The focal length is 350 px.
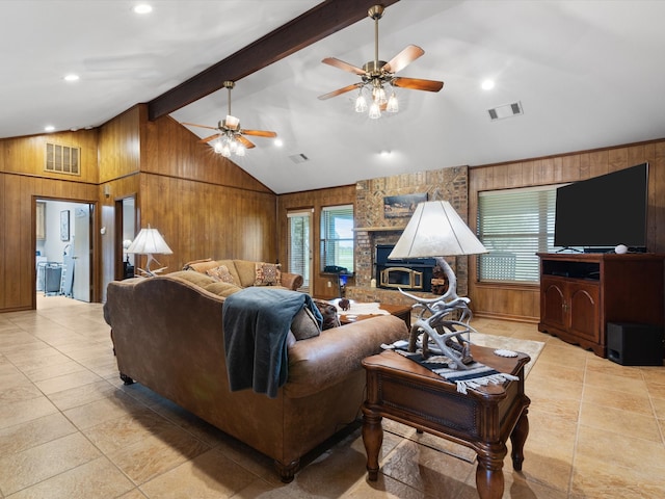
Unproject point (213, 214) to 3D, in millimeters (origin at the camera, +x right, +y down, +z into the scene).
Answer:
(-2559, -749, 7422)

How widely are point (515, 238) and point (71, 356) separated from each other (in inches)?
244

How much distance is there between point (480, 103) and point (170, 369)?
15.2 ft

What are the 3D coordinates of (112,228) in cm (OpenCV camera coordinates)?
(-438, -42, 688)

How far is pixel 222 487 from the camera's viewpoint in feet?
5.57

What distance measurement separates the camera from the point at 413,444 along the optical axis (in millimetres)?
2086

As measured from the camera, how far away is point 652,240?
176 inches

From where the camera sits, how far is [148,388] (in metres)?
2.73

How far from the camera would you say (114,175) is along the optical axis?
6.74 meters

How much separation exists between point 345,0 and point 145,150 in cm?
460

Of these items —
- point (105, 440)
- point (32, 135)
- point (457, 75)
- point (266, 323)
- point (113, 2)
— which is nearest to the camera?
point (266, 323)

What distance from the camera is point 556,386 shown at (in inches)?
116

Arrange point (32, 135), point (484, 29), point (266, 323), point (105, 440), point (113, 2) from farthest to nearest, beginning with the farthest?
1. point (32, 135)
2. point (484, 29)
3. point (113, 2)
4. point (105, 440)
5. point (266, 323)

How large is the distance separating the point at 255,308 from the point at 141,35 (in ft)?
11.2

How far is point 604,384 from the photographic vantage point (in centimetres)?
300

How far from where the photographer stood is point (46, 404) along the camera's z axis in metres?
2.56

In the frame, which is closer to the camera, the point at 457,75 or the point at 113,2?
the point at 113,2

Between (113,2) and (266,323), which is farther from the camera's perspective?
(113,2)

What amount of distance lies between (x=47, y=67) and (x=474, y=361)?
4786 millimetres

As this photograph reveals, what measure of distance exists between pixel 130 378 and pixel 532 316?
539 centimetres

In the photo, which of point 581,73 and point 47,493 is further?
point 581,73

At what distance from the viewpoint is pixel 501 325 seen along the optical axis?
17.0 ft

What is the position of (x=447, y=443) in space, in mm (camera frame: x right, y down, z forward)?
(706, 1191, 2121)
